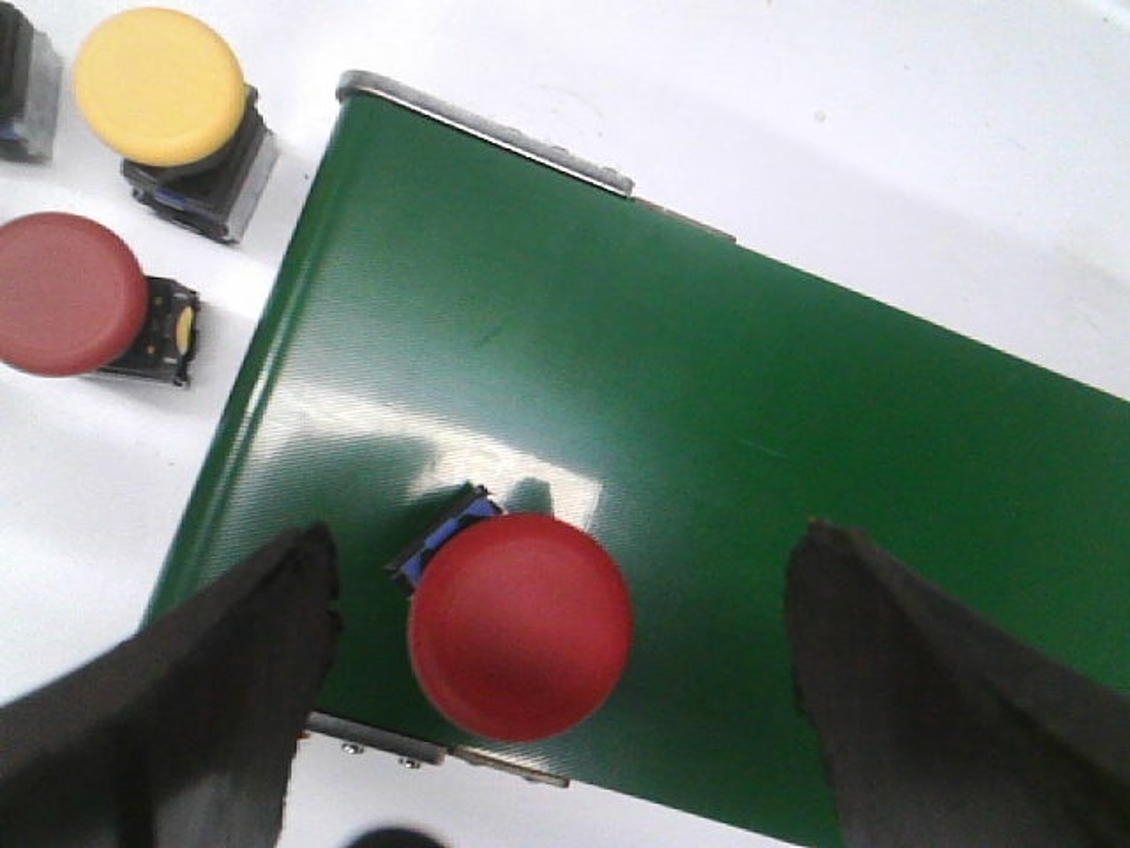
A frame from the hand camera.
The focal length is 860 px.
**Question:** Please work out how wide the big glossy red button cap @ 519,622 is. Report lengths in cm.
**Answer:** Best guess: 4.3 centimeters.

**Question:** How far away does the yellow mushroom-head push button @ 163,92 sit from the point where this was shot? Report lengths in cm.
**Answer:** The depth is 20.8 centimeters.

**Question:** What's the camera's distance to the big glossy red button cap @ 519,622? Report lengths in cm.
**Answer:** It's about 16.3 centimeters away.

